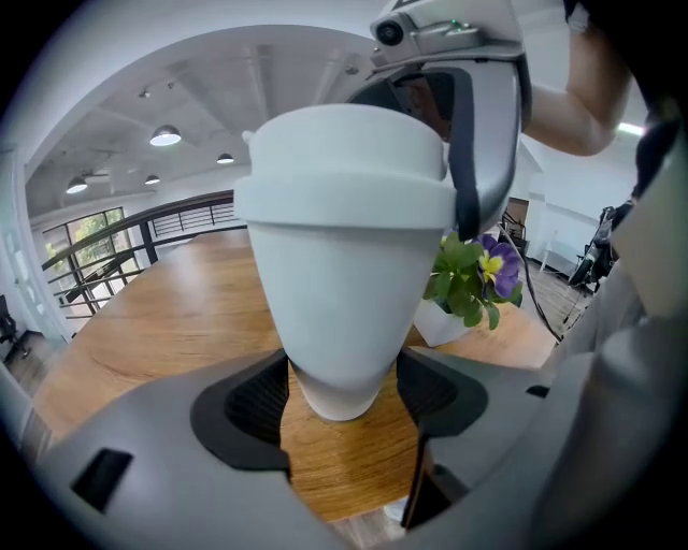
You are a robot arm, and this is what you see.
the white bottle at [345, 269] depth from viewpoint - 38 millimetres
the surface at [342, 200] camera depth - 29 millimetres
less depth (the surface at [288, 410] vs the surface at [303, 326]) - the surface at [303, 326]
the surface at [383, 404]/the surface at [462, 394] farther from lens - the surface at [383, 404]
